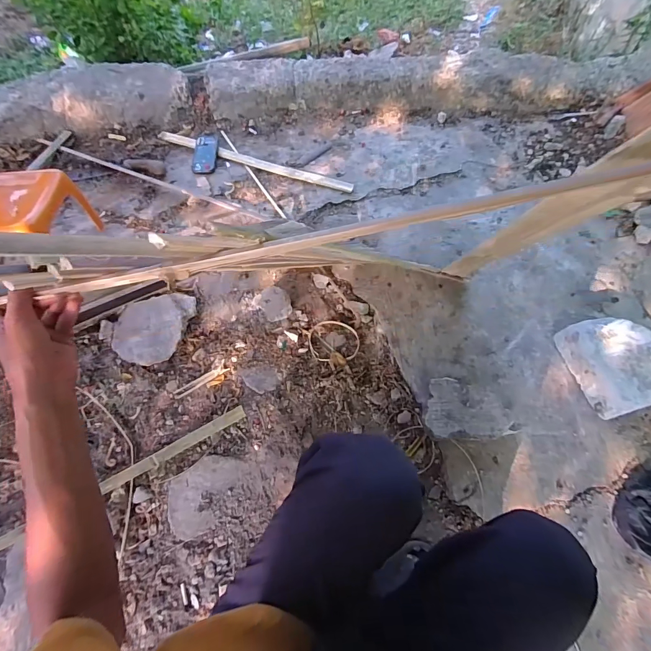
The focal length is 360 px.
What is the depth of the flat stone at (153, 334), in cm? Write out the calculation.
Edge pixels: (112, 350), (195, 298)
Physical size: about 26.4 cm
Apparent size = sqrt((195 - 112)^2 + (350 - 298)^2) = 98 px
Distance from the camera = focal length * physical size / apparent size = 360 * 26.4 / 98 = 97.0 cm
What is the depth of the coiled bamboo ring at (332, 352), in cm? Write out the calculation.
Edge pixels: (307, 341), (360, 341)
Physical size: about 14.2 cm
Apparent size = 360 - 307 = 53 px
Distance from the camera = focal length * physical size / apparent size = 360 * 14.2 / 53 = 96.5 cm
